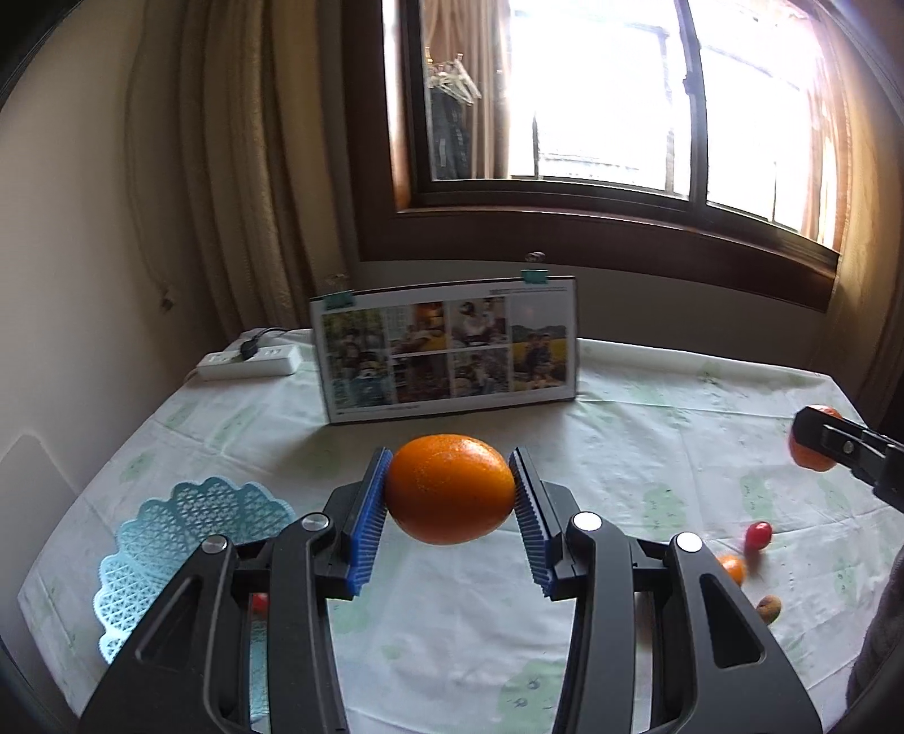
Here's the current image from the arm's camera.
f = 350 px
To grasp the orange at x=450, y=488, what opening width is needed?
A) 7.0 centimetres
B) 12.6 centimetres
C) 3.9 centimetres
C
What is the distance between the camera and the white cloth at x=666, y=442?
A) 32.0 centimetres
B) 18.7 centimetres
A
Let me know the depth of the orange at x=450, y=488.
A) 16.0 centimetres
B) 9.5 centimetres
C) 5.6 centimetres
B
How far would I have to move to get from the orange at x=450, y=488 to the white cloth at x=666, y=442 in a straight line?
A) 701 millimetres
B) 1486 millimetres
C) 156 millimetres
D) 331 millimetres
D
